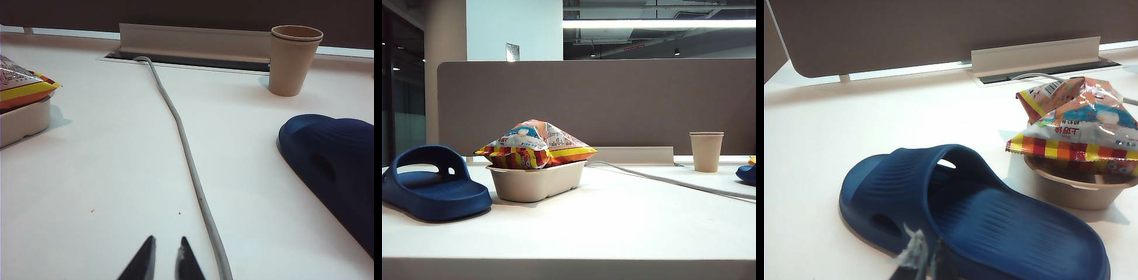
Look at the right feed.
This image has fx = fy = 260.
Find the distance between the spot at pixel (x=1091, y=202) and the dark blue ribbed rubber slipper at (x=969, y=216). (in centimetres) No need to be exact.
13 cm
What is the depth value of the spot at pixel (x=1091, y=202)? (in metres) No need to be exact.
Around 0.27 m.
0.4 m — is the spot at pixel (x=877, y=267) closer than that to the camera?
yes
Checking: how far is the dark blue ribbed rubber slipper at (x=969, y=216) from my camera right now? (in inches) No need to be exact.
I'd say 10 in.
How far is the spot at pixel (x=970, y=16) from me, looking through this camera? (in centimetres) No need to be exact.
Maybe 64 cm.
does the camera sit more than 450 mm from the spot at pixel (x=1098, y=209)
no
